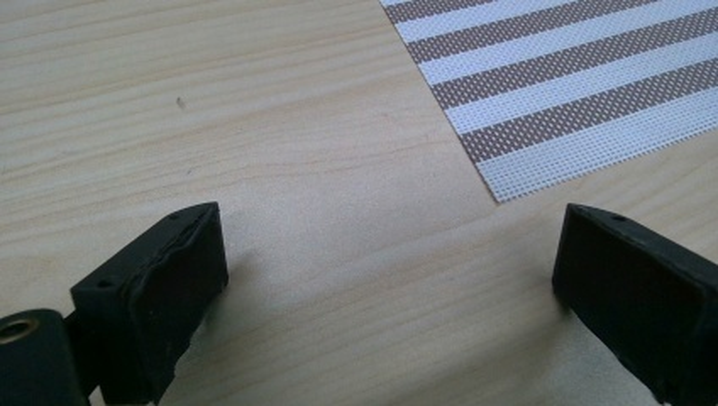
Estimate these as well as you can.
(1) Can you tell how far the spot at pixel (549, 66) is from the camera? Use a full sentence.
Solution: The spot at pixel (549, 66) has a depth from the camera of 5.3 inches.
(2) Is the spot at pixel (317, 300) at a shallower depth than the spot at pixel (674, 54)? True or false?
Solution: True
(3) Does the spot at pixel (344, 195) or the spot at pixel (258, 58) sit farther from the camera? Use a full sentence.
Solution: Of the spot at pixel (344, 195) and the spot at pixel (258, 58), the more distant from the viewpoint is the spot at pixel (258, 58).
